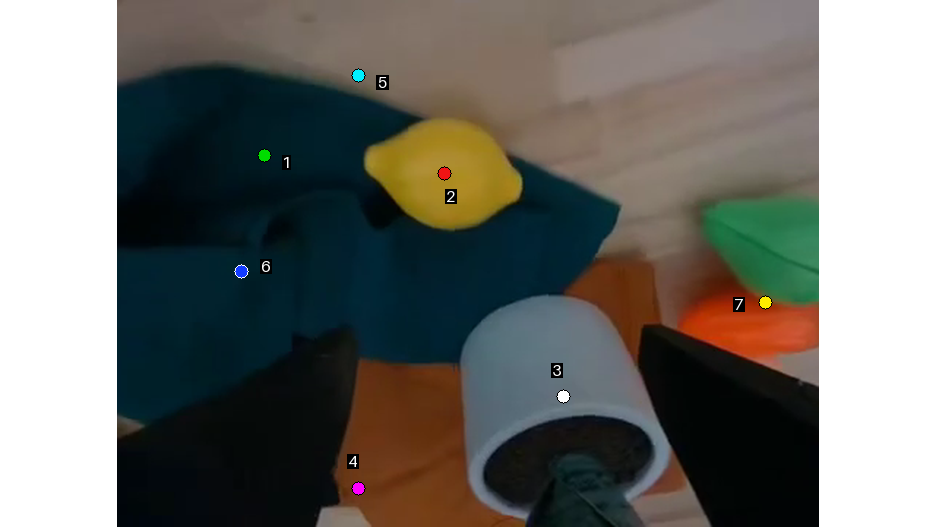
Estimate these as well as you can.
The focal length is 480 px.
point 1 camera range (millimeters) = 193
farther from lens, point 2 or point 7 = point 7
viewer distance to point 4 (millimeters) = 307
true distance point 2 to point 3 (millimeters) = 101
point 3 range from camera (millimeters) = 194
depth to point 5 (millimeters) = 189
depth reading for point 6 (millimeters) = 205
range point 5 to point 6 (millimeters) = 98
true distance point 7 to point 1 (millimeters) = 239
